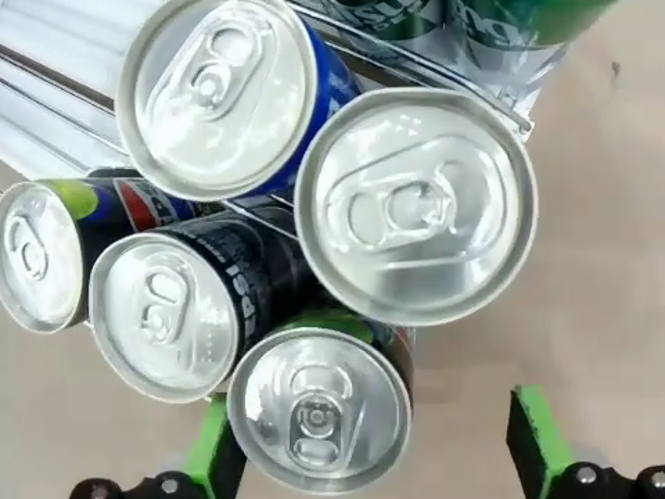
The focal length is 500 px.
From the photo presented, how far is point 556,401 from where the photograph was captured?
0.246m

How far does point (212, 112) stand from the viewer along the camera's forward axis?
0.108m

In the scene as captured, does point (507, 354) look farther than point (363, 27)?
Yes

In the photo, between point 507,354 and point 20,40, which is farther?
point 20,40

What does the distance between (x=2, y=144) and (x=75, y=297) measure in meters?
0.221

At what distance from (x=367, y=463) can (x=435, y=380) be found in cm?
12.9

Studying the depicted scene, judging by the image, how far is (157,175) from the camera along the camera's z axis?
11.4cm

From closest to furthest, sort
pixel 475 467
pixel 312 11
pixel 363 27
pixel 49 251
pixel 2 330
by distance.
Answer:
pixel 49 251 → pixel 363 27 → pixel 312 11 → pixel 475 467 → pixel 2 330

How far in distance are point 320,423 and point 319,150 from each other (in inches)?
3.04

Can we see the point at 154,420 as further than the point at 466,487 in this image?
Yes

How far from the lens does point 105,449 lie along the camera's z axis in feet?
1.046

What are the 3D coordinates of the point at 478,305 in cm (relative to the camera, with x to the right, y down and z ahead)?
(3.1, 1.2, 10.4)

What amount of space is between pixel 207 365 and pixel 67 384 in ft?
0.797

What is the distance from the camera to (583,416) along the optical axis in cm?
24.4

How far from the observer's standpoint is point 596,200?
22.5 centimetres

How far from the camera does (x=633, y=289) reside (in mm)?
227

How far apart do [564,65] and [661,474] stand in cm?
19.9

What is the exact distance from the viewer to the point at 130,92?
0.114 meters

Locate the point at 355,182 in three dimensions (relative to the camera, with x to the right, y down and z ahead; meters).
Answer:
(0.005, -0.014, 0.104)

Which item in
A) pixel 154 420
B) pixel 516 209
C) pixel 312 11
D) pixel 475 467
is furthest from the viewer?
pixel 154 420

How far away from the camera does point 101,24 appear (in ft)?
0.845

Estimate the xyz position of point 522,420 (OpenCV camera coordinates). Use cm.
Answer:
(5.1, 4.7, 12.3)

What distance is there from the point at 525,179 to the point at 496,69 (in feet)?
0.332
